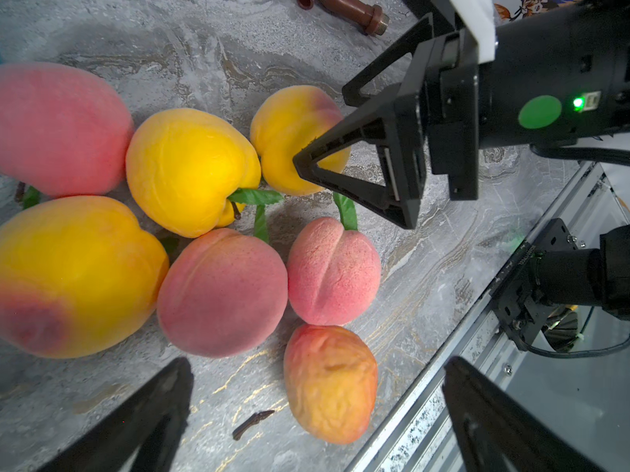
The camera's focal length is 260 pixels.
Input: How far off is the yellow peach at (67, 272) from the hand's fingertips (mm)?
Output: 125
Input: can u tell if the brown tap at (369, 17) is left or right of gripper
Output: right
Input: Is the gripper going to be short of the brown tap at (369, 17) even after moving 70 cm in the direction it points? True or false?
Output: False
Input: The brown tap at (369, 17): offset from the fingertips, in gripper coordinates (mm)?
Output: 56 to the right, 147 up, 298 forward
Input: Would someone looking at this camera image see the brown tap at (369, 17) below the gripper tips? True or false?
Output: False
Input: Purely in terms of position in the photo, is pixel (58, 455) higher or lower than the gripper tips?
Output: Lower
